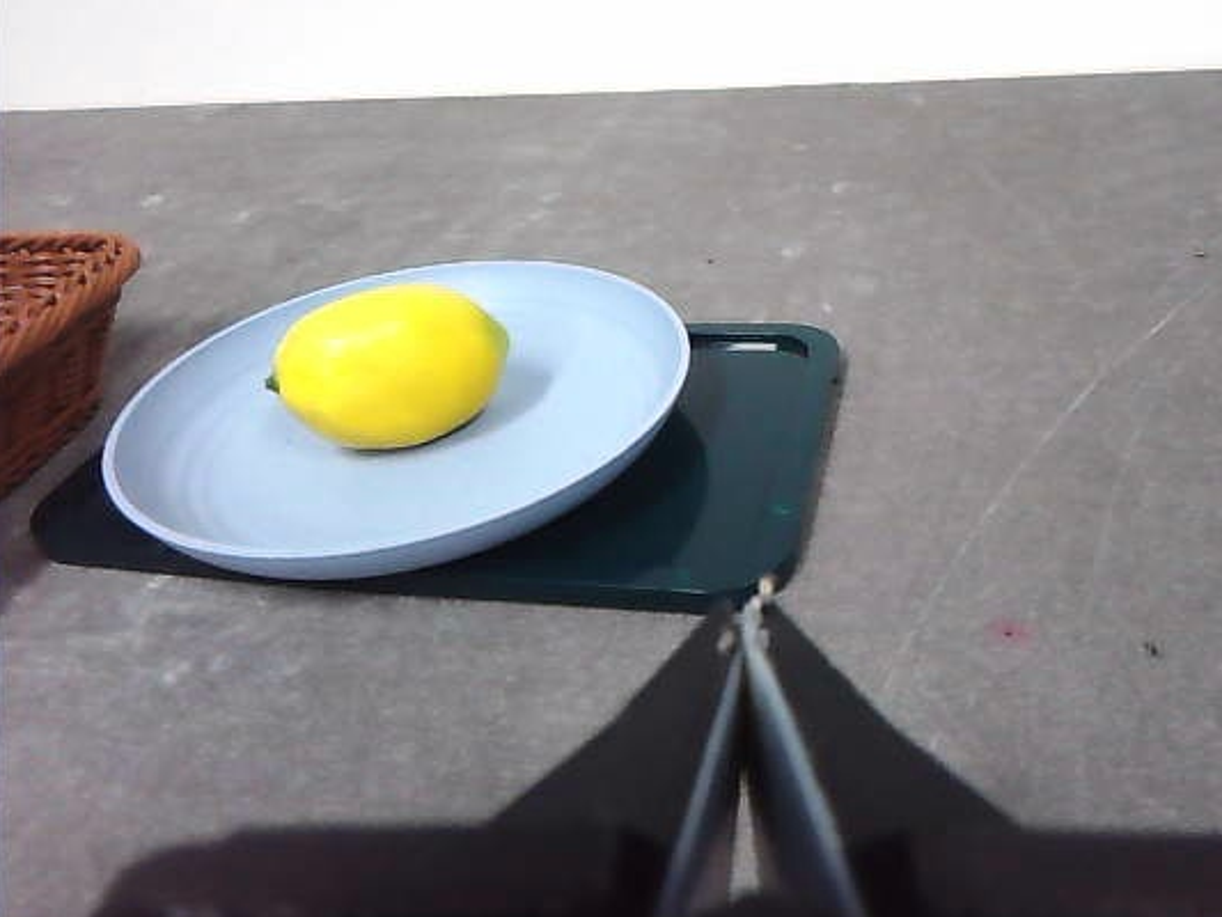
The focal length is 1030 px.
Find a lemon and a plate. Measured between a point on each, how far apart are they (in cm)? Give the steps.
Lemon: pixel (388, 367), depth ≈ 34.2 cm
Plate: pixel (209, 464), depth ≈ 36.5 cm
Difference in the image plane ≈ 7.8 cm
Depth difference = 36.5 - 34.2 = 2.3 cm
Distance = √(difference in the image plane² + depth difference²) = √(7.8² + 2.3²) = 8.1 cm
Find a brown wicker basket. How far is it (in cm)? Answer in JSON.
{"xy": [47, 349], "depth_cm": 37.1}
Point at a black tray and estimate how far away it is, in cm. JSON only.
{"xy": [705, 516], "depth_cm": 33.2}
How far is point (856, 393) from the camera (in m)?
0.397
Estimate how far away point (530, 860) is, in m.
0.056
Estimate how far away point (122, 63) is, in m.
0.808
